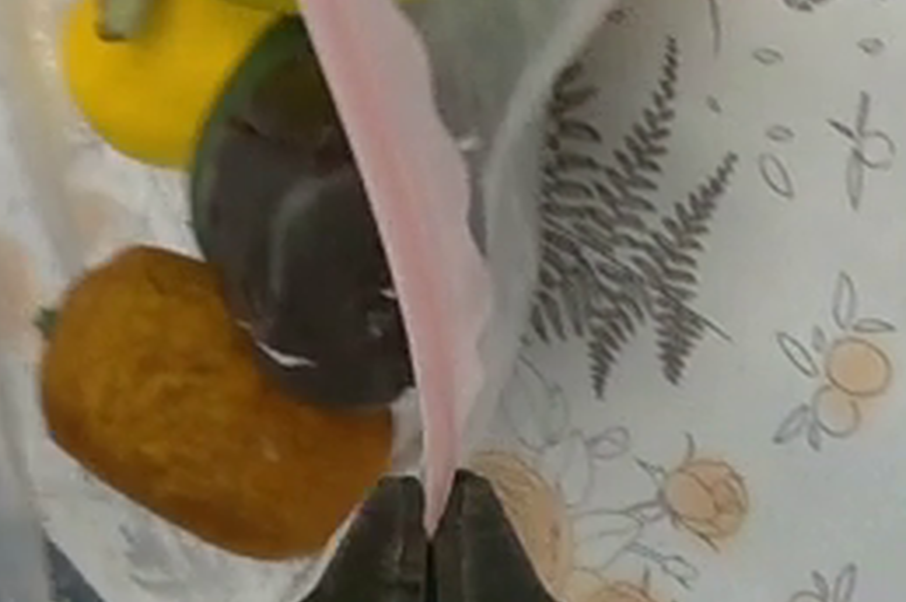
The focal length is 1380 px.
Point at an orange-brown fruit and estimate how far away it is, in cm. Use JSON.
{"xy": [162, 407], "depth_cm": 22.8}
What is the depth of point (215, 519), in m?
0.236
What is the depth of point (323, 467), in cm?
23.5
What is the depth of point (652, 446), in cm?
29.5
